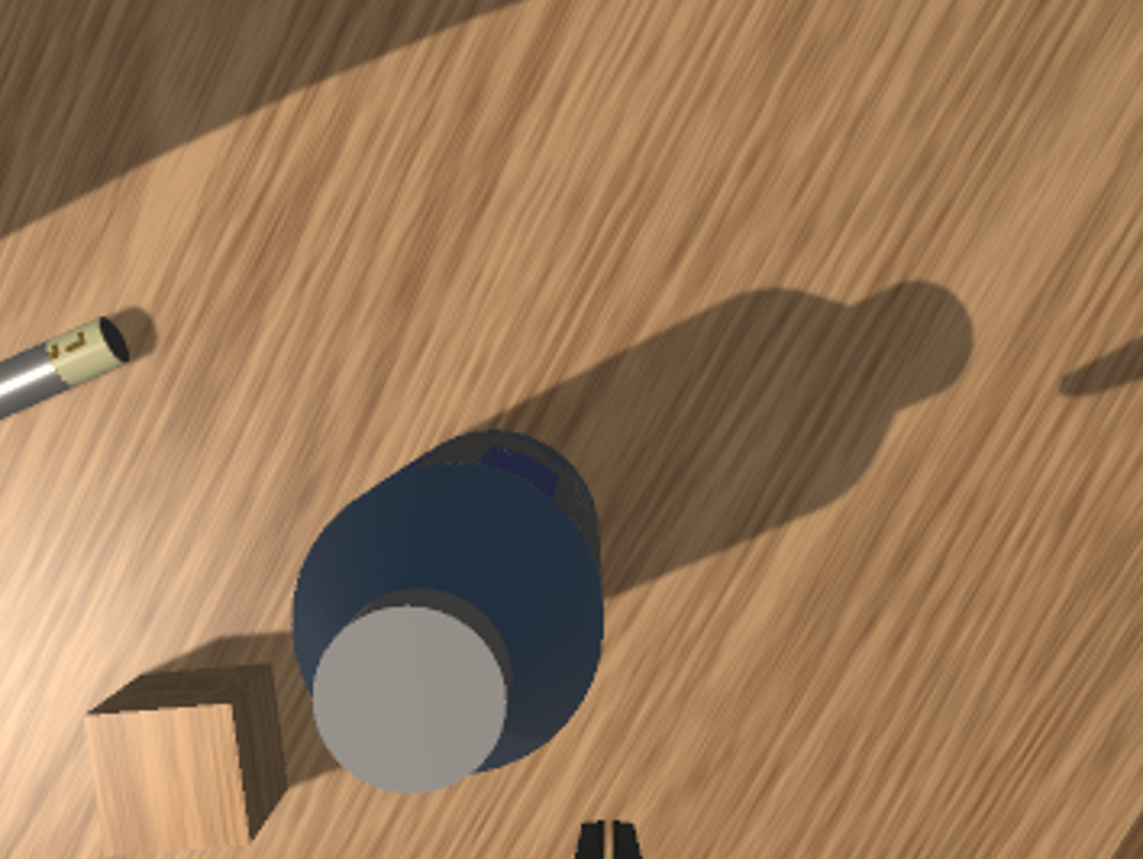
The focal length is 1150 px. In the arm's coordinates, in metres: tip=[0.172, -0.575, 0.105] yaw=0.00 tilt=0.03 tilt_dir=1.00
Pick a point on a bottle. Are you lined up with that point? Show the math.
Bottle: at (434, 650)
Going straight down, the gripper lands at: (599, 589)
Gap right in the image ≈ -0.027 m
Gap up in the image ≈ 0.024 m, after correcting for the viewing angle (in raw pixels, the point is below the landing spot)
Image right, in the arm's axes = (cos(yaw), sin(yaw)) = (cos(0.00), sin(0.00)) = (1.000, 0.000)
Image up, in the arm's axes = (-sin(yaw), cos(yaw)) = (0.000, 1.000)
Move = gap right · image right + gap up · image up = -0.027 · (1.000, 0.000) + 0.024 · (0.000, 1.000) = (-0.027, 0.024) m
New position = tip + move = (0.172, -0.575) + (-0.027, 0.024) = (0.145, -0.551) m
Distance to move = √((-0.027)² + 0.024²) = 0.036 m
Lined up (within 0.02 m)? 0.036 ≥ 0.02, so no
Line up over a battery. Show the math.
Battery: at (33, 376)
Going straight down, the gripper lands at: (599, 589)
Gap right in the image ≈ -0.155 m
Gap up in the image ≈ 0.063 m
Image right, in the arm's axes = (cos(yaw), sin(yaw)) = (cos(0.00), sin(0.00)) = (1.000, 0.000)
Image up, in the arm's axes = (-sin(yaw), cos(yaw)) = (0.000, 1.000)
Move = gap right · image right + gap up · image up = -0.155 · (1.000, 0.000) + 0.063 · (0.000, 1.000) = (-0.155, 0.063) m
New position = tip + move = (0.172, -0.575) + (-0.155, 0.063) = (0.017, -0.512) m
Distance to move = √((-0.155)² + 0.063²) = 0.167 m
Lined up before moving (within 0.02 m)? 0.167 ≥ 0.02, so no
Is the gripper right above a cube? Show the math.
Cube: at (185, 760)
Going straight down, the gripper lands at: (599, 589)
Gap right in the image ≈ -0.110 m
Gap up in the image ≈ -0.038 m
Image right, in the arm's axes = (cos(yaw), sin(yaw)) = (cos(0.00), sin(0.00)) = (1.000, 0.000)
Image up, in the arm's axes = (-sin(yaw), cos(yaw)) = (0.000, 1.000)
Move = gap right · image right + gap up · image up = -0.110 · (1.000, 0.000) + (-0.038) · (0.000, 1.000) = (-0.110, -0.038) m
New position = tip + move = (0.172, -0.575) + (-0.110, -0.038) = (0.062, -0.613) m
Distance to move = √((-0.110)² + (-0.038)²) = 0.116 m
Lined up (within 0.02 m)? 0.116 ≥ 0.02, so no
